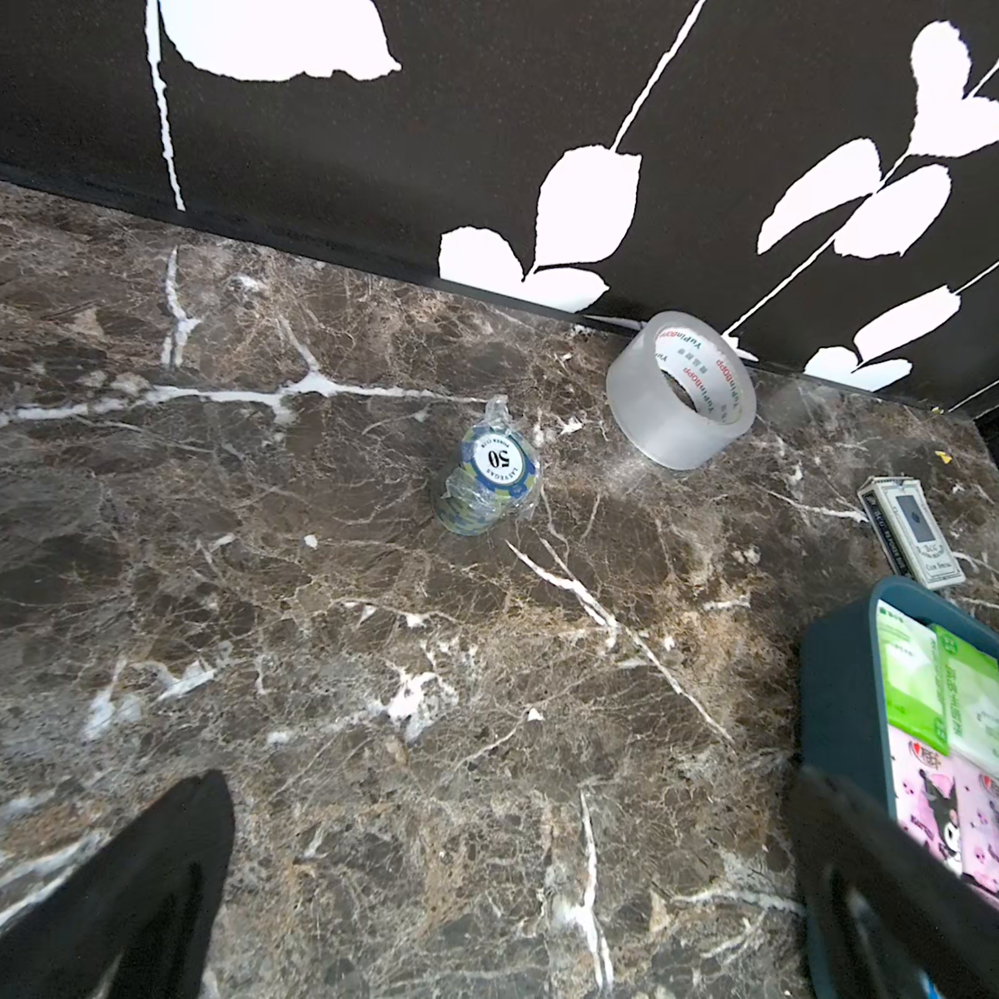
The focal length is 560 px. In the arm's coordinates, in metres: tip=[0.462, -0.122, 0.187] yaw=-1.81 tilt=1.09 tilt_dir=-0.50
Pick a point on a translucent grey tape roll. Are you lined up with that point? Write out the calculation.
Translucent grey tape roll: at (678, 348)
Going straight down, the gripper lands at: (340, 834)
Error right in the picture: about 0.195 m
Error up in the picture: about 0.300 m
Picture right, in the arm's axes = (cos(yaw), sin(yaw)) = (cos(-1.81), sin(-1.81)) = (-0.237, -0.972)
Picture up, in the arm's axes = (-sin(yaw), cos(yaw)) = (0.972, -0.237)
Move = error right * picture right + error up * picture up = 0.195 * (-0.237, -0.972) + 0.300 * (0.972, -0.237) = (0.245, -0.261) m
Goal = tip + move = (0.462, -0.122) + (0.245, -0.261) = (0.707, -0.383) m
Length of the move = sqrt(0.245^2 + (-0.261)^2) = 0.358 m
Lined up (within 0.02 m)? 0.358 >= 0.02, so no
